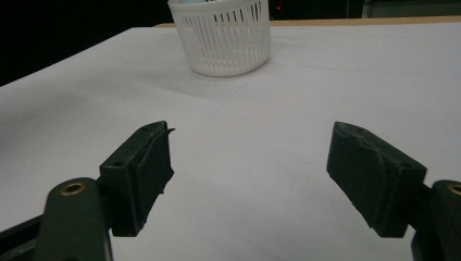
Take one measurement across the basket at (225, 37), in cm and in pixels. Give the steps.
Actual span ≈ 11.7 cm
Edge pixels: (181, 38), (270, 38)
Apparent span = 270 − 181 = 89 px
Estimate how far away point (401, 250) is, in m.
0.122
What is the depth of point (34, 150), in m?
0.266
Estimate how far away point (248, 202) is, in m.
0.163
